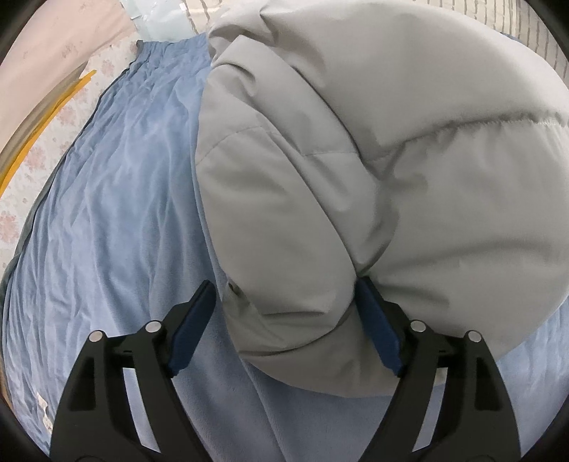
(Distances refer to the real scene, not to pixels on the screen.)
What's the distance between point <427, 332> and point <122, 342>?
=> 11.6cm
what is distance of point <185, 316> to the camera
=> 8.0cm
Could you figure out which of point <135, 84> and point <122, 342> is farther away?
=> point <135, 84>
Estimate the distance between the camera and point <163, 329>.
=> 6.7cm
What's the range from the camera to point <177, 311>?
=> 8.2cm
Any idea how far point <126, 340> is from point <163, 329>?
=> 1.7cm
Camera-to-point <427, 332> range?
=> 6.4cm
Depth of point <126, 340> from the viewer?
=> 5.9cm
